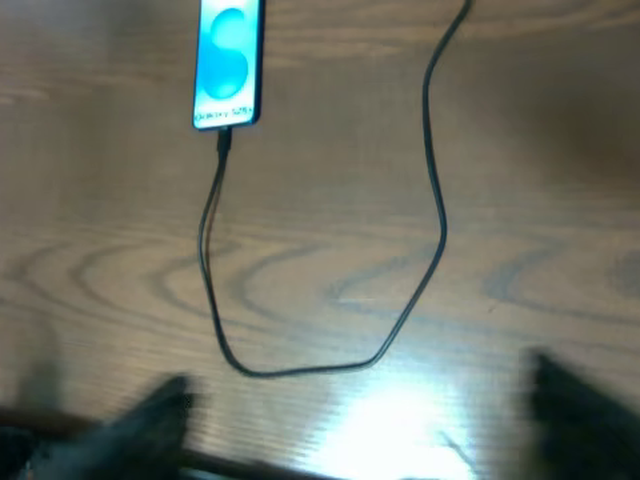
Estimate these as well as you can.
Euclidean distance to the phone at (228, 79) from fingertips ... 40.9 cm
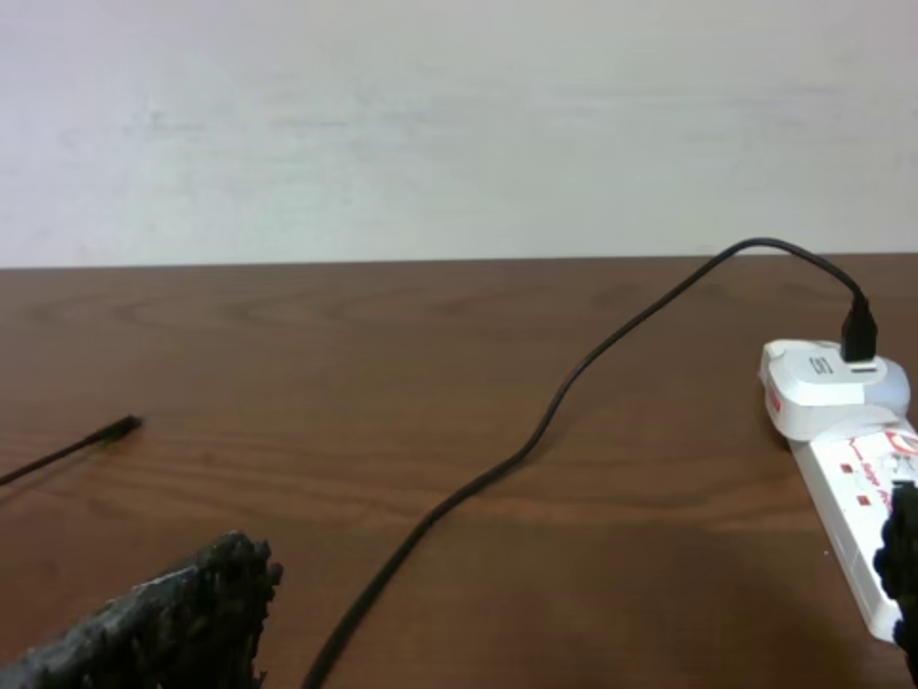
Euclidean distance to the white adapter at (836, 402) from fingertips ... 26.2 cm
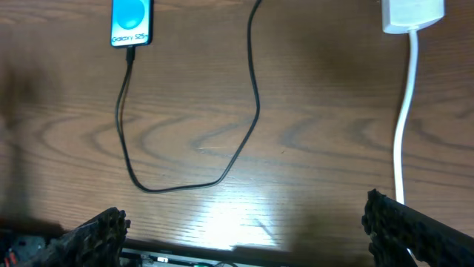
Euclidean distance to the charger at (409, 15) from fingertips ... 35.4 cm
